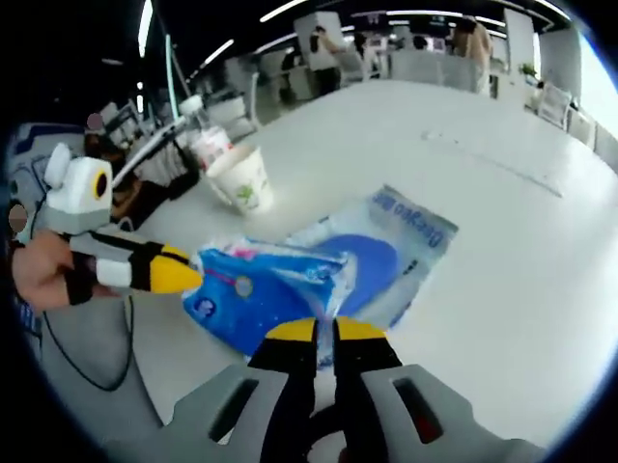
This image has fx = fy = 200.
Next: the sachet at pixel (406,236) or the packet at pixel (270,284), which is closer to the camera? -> The packet.
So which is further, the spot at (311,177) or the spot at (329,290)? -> The spot at (311,177).
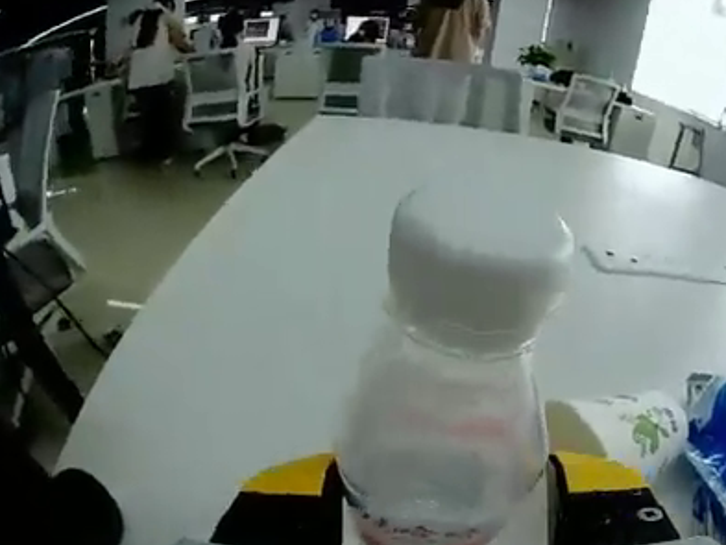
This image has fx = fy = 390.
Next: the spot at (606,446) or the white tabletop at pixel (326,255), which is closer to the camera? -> The spot at (606,446).
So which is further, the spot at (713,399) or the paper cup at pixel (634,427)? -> The spot at (713,399).
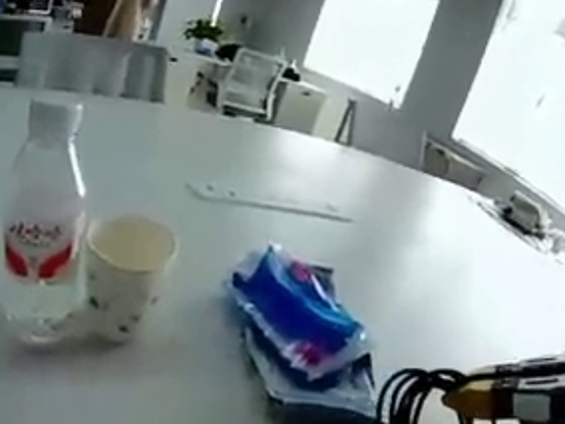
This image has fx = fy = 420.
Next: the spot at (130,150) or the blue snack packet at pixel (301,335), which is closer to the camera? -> The blue snack packet at pixel (301,335).
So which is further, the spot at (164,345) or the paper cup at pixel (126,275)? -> The spot at (164,345).
